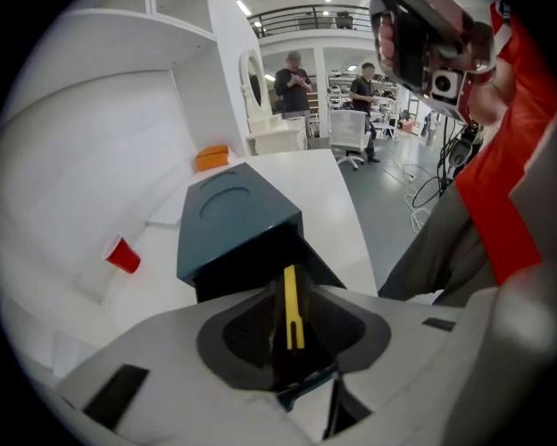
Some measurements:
straight-line distance point (x=186, y=122) to the box at (x=227, y=214):
57.8 cm
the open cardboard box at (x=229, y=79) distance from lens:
not found
